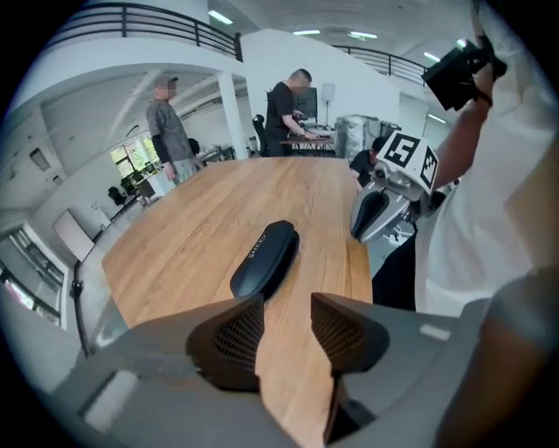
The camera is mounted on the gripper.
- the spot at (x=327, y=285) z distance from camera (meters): 0.211
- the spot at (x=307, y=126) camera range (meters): 1.490
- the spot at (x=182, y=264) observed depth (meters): 0.263
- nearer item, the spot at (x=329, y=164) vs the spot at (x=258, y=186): spot at (x=258, y=186)
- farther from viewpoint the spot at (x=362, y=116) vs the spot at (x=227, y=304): spot at (x=362, y=116)
